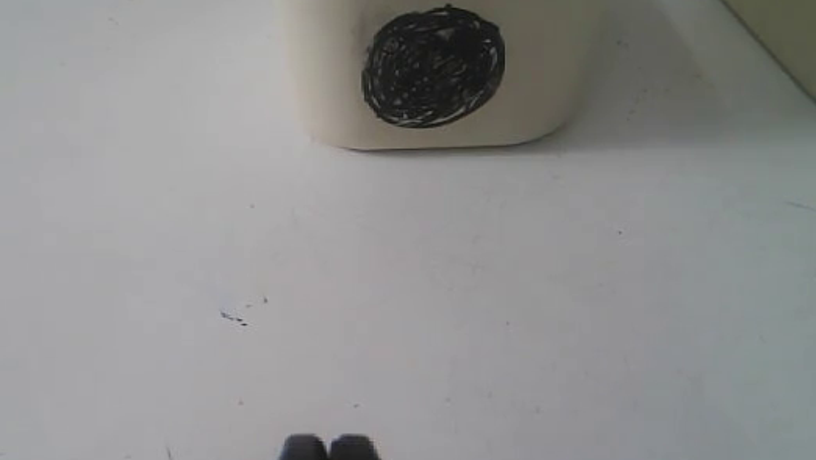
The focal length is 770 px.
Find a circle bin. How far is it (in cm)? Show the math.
Position in the image: (472, 61)
Endpoints: (286, 46), (591, 46)
Apparent span = 591 - 286 = 305 px
Real span ≈ 14.2 cm
Distance from the camera = focal length * real span / apparent span = 770 * 14.2 / 305 = 35.8 cm
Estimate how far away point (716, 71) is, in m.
0.448
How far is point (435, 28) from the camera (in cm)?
34.2
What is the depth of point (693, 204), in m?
0.362
